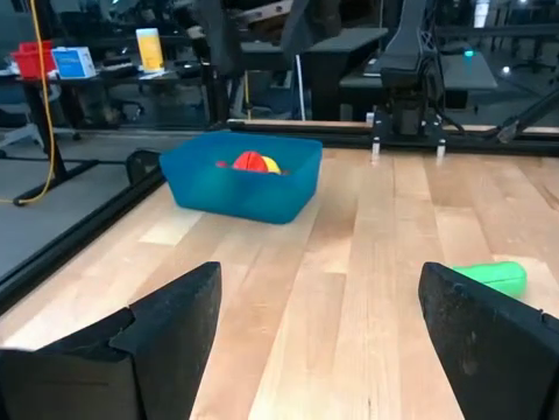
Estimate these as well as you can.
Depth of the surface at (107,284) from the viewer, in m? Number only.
0.36

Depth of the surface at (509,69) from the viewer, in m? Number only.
3.07

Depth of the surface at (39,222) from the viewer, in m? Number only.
2.14

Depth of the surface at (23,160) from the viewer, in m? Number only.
3.07

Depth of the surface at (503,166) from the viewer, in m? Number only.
0.57

